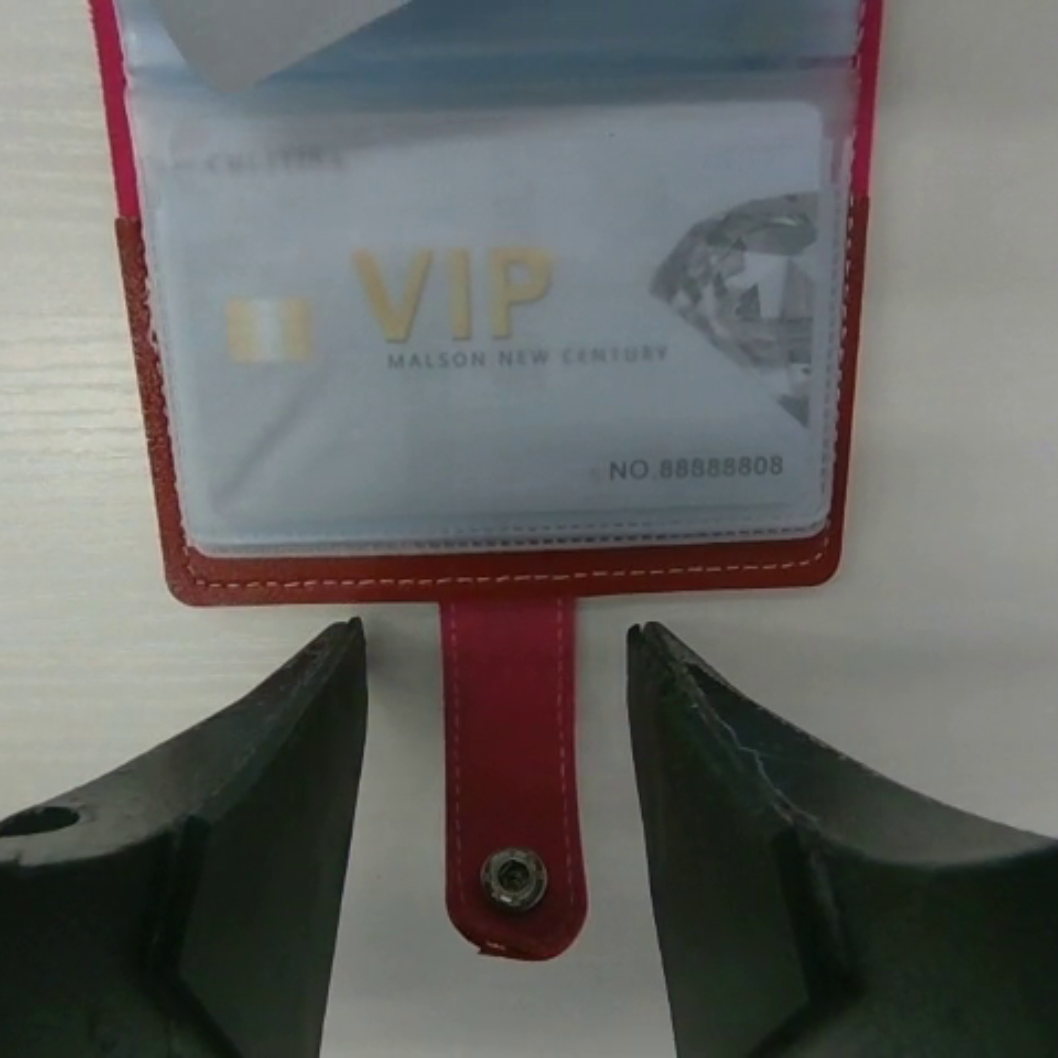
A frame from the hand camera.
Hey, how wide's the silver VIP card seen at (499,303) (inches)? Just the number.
2.3

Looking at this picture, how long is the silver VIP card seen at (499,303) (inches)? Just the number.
3.7

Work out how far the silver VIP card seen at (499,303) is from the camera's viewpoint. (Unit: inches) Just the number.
5.1

